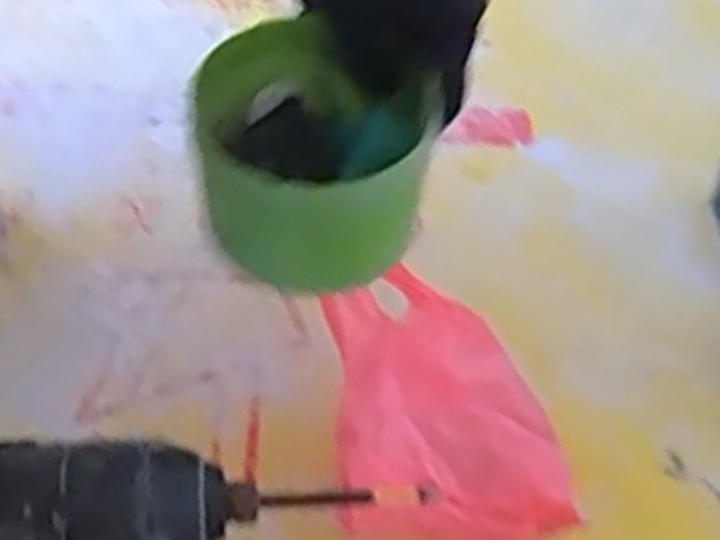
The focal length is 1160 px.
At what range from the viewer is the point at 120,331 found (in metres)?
0.785

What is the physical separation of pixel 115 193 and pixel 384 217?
40.3cm

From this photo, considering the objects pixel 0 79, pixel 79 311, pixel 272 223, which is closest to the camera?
pixel 272 223

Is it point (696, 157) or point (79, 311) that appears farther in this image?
point (696, 157)

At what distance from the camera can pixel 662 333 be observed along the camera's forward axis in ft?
2.691

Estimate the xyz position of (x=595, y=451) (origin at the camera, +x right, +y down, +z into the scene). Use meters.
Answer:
(0.151, 0.116, 0.759)

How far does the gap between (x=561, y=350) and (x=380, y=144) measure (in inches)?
11.75

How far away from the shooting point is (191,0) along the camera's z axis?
39.27 inches

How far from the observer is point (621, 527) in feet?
2.399

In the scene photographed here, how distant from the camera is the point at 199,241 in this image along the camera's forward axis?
84.4cm

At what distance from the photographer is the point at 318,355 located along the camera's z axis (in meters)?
0.786

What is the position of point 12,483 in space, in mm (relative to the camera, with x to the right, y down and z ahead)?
(-139, 85, 458)

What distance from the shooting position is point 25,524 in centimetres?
44.9

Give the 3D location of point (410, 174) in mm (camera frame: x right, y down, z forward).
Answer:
(23, -44, 535)

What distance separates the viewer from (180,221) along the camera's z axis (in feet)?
2.795

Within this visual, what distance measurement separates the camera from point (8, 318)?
2.570ft

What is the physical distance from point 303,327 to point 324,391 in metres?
0.050

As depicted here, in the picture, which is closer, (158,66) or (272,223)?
(272,223)

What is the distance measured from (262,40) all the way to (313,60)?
1.43 inches

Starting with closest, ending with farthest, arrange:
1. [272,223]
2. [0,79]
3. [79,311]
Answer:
[272,223]
[79,311]
[0,79]

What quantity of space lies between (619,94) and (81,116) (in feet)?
1.451

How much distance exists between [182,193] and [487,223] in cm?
23.0
